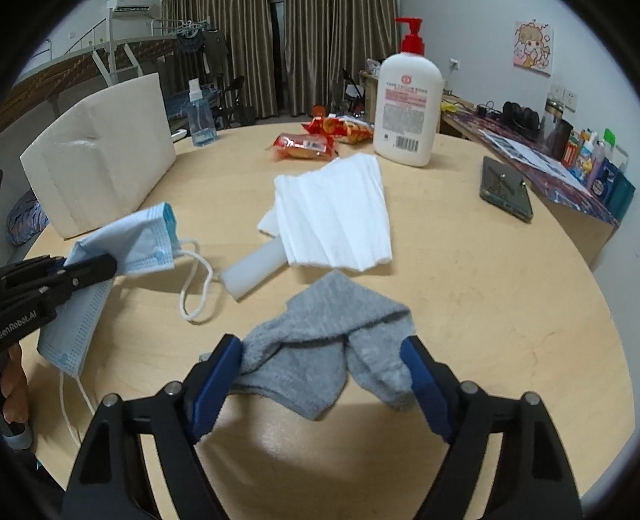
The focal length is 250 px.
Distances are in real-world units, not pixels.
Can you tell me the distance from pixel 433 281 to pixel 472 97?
1.704 metres

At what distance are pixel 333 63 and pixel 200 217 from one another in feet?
11.109

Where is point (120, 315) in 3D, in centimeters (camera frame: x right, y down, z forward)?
(-15.0, 3.3, 13.7)

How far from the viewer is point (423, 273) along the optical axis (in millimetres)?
162

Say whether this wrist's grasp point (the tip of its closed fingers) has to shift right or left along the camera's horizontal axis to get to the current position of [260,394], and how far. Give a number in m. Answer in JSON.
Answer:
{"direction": "left", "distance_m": 0.031}

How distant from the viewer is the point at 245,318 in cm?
14.0

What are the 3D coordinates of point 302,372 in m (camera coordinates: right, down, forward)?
(-0.009, 0.048, 0.112)

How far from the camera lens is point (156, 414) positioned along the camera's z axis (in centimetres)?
5.4

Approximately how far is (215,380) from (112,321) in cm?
13.1

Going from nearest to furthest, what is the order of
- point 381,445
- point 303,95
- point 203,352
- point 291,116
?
point 381,445, point 203,352, point 303,95, point 291,116

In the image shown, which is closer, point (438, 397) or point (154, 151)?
point (438, 397)

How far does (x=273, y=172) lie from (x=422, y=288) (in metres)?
0.204

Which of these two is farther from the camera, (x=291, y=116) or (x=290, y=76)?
(x=291, y=116)

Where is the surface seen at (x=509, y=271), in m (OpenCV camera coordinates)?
(0.159, -0.001, 0.163)

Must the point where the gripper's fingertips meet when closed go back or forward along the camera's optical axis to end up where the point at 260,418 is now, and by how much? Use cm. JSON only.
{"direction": "back", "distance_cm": 2.7}

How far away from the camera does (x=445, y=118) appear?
593 millimetres

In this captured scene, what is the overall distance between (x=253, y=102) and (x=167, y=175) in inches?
135.35

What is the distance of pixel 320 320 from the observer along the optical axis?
4.74 inches

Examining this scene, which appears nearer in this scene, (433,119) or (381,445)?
(381,445)

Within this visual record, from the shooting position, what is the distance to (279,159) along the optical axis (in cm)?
28.4

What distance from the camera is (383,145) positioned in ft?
0.898

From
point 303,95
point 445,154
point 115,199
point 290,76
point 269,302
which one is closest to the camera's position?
point 269,302

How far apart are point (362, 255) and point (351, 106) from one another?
9.538 feet

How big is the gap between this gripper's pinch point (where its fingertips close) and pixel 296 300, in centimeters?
2.6

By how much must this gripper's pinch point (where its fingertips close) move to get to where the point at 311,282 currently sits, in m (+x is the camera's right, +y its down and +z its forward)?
(-0.007, -0.030, 0.029)

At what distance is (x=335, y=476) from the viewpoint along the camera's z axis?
0.275 ft

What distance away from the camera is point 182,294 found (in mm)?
150
